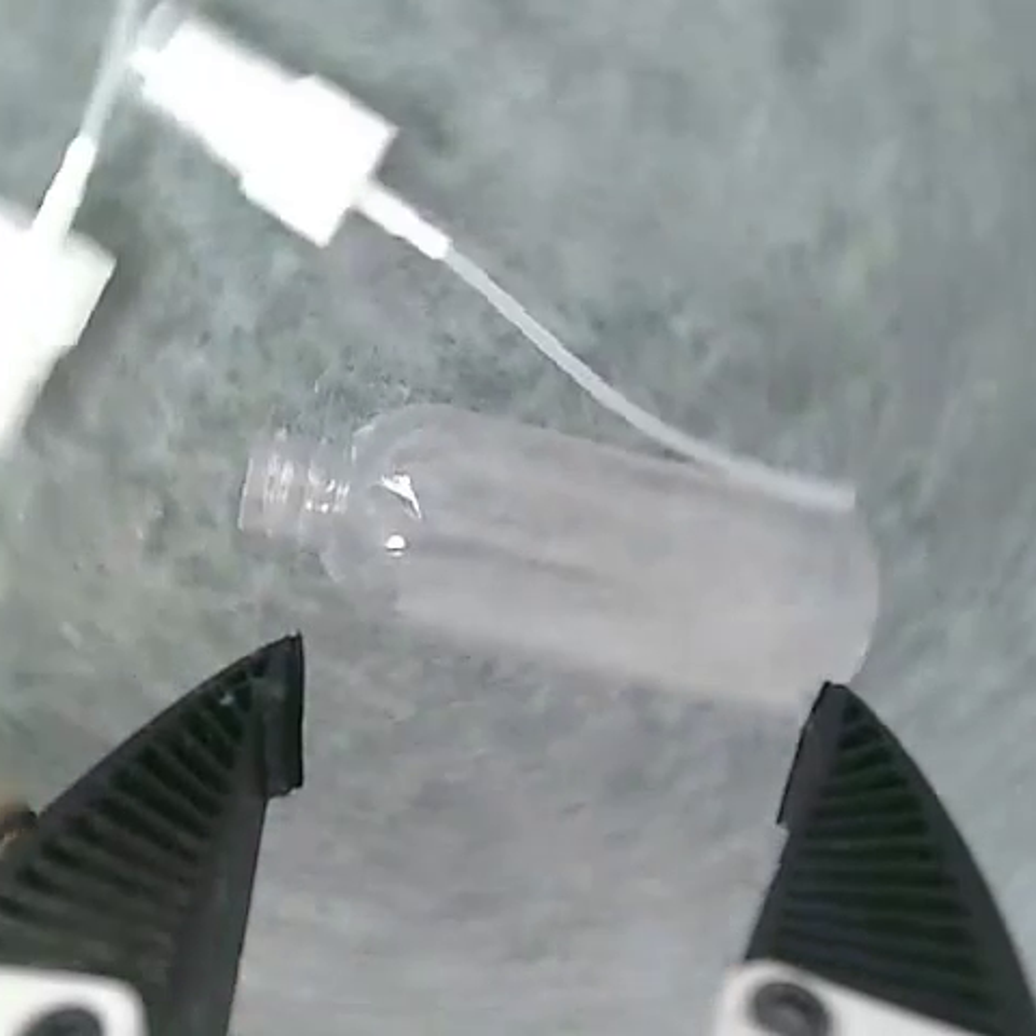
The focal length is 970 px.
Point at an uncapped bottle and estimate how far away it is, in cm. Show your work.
Position in the image: (557, 540)
Edge pixels: (246, 470), (874, 629)
Span in pixels = √((874 − 246)² + (629 − 470)²) = 648 px
Actual span ≈ 14.1 cm
Depth = focal length × actual span / span in pixels = 970 × 14.1 / 648 = 21.1 cm
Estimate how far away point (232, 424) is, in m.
0.195
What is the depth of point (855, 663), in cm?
21.8
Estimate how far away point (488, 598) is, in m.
0.210
